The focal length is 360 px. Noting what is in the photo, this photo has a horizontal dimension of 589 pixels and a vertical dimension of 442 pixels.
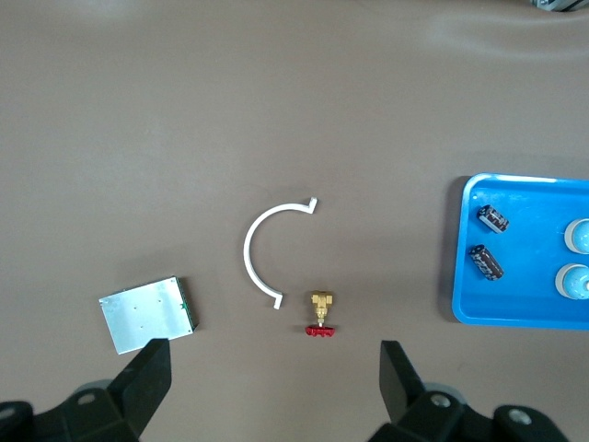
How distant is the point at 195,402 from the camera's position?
0.633 metres

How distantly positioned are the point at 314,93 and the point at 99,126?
36.5cm

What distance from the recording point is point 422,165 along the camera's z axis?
625 millimetres

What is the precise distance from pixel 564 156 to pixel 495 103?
161mm

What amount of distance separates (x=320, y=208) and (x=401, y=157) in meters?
0.168

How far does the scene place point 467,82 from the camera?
62.0 centimetres

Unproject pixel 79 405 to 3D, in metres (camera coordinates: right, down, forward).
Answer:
(-0.062, 0.052, 0.101)

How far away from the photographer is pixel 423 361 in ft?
2.127

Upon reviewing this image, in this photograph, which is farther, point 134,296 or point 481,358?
point 481,358

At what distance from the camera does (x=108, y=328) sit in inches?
24.22

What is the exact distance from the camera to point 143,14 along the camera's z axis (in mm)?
585

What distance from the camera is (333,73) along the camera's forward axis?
607mm

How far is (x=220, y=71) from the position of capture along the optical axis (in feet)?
1.959

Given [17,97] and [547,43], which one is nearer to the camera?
[17,97]

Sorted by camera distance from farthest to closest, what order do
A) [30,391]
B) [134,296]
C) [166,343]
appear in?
[30,391], [134,296], [166,343]

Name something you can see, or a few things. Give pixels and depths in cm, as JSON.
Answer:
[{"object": "capacitors", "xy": [486, 261], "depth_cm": 61.0}]

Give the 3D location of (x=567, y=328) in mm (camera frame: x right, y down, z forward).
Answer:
(474, 181, 620)

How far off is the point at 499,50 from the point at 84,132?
72.7cm
